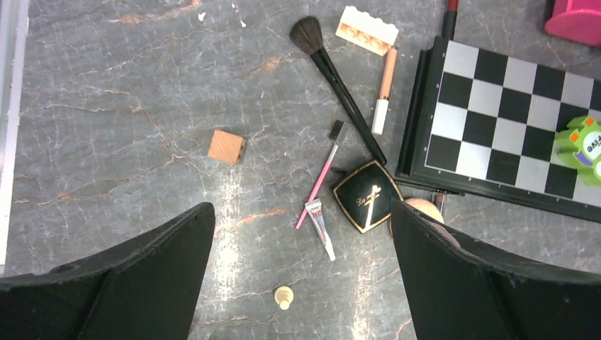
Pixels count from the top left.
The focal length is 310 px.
From the camera's viewpoint, on which side of the dark pencil at pixel (449, 20) is the black long-handled brush at pixel (305, 32) located: left or right? -> Left
If the photo is cropped starting at the lower edge, would the dark pencil at pixel (449, 20) be removed before the black square compact at pixel (366, 191)? -> No
Is the right half of the image free of the dark pencil at pixel (449, 20)? -> No
